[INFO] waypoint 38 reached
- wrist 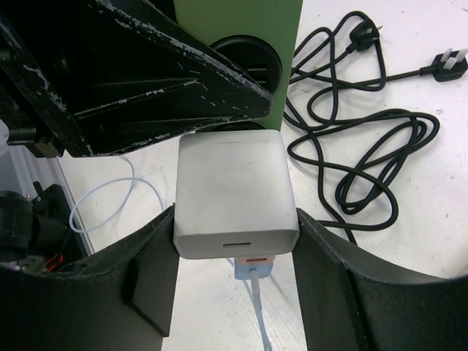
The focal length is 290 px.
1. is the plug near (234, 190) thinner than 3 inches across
yes
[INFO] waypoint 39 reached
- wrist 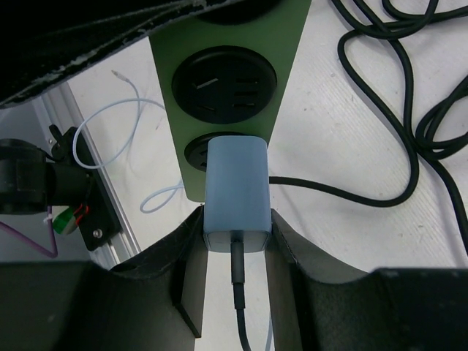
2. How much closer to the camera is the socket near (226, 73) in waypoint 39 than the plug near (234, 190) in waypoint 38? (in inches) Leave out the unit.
1.3
